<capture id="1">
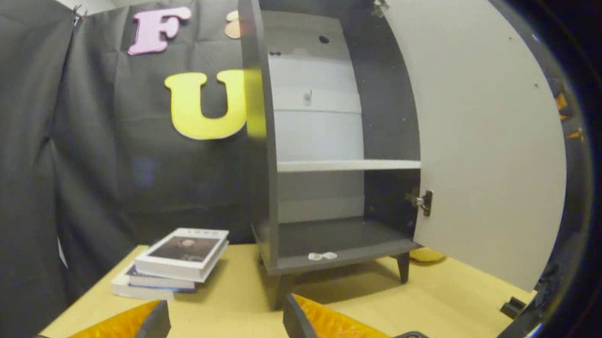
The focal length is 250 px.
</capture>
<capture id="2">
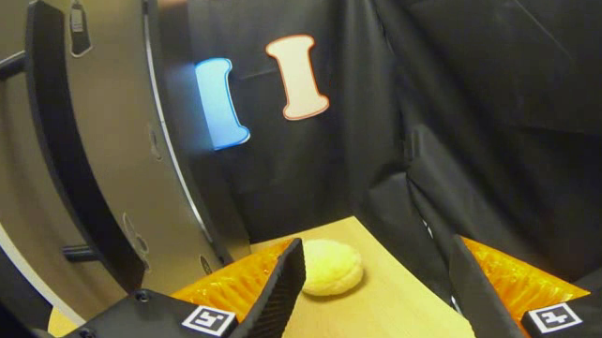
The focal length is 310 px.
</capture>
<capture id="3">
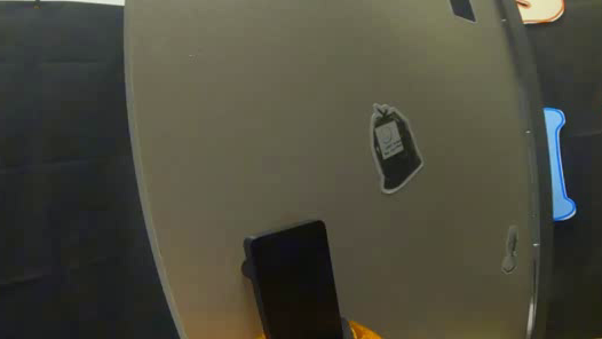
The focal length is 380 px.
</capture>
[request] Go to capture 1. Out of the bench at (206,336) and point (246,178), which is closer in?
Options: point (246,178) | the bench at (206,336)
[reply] the bench at (206,336)
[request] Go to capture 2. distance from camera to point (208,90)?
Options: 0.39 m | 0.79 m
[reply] 0.79 m
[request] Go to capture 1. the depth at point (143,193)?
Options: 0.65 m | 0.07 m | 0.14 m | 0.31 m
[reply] 0.65 m
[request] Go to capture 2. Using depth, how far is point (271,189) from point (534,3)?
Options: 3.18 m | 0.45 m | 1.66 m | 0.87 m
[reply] 0.87 m
